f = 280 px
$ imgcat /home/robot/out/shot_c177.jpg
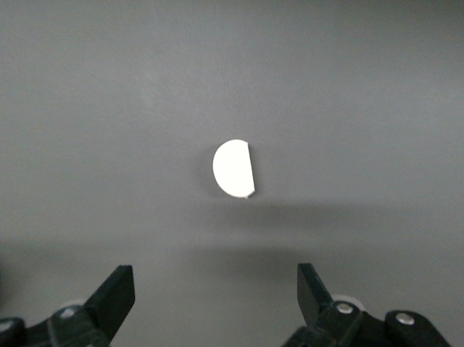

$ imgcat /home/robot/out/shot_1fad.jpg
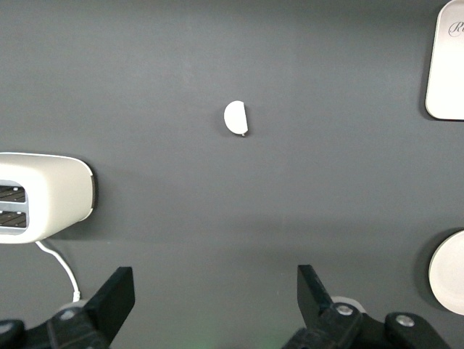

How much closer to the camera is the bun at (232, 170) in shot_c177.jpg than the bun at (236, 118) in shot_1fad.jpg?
237 mm

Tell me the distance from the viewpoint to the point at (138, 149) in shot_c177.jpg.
332 mm

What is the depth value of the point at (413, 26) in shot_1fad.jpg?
542 mm

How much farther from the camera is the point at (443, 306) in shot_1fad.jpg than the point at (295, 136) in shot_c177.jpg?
293 mm

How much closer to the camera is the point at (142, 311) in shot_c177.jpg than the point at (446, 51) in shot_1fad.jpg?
190 mm

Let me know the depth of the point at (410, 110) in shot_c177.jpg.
330 mm

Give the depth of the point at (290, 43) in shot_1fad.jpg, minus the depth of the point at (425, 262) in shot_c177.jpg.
197 mm

